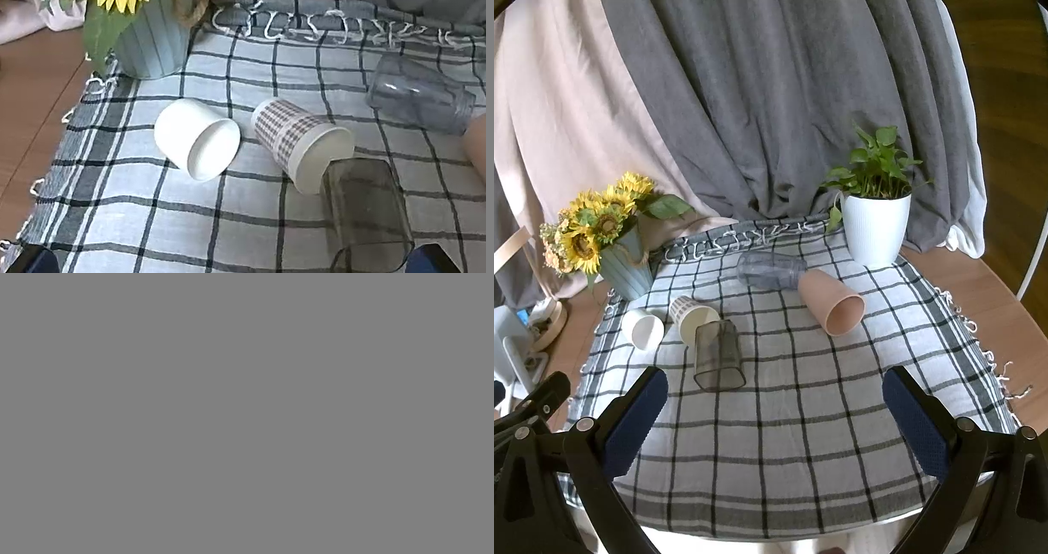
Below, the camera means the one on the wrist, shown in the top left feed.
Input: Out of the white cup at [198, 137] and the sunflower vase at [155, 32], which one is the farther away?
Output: From the camera's viewpoint, the farther of the white cup at [198, 137] and the sunflower vase at [155, 32] is the sunflower vase.
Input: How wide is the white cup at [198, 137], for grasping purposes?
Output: The true width of the white cup at [198, 137] is 0.087 m.
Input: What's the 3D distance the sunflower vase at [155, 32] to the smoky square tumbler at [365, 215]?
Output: The segment joining the sunflower vase at [155, 32] and the smoky square tumbler at [365, 215] has a length of 0.312 m.
